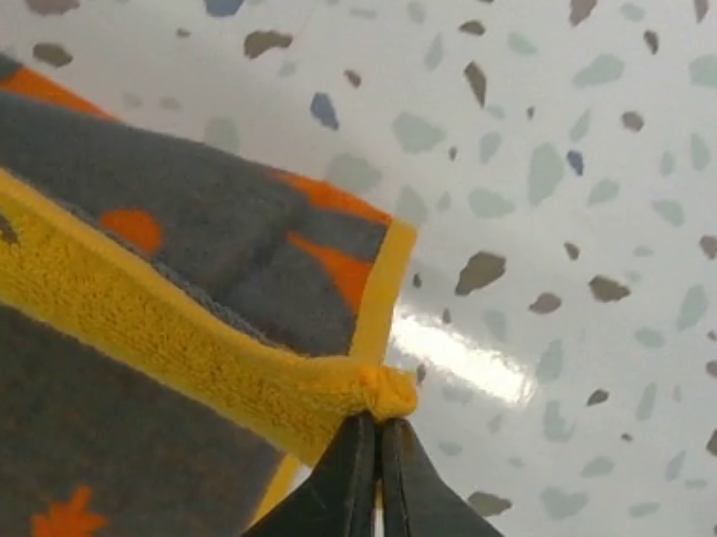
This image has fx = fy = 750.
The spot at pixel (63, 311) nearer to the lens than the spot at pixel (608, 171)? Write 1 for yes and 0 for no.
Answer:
1
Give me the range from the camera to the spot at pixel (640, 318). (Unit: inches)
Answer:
12.8
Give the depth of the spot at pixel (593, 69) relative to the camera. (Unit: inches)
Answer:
12.8
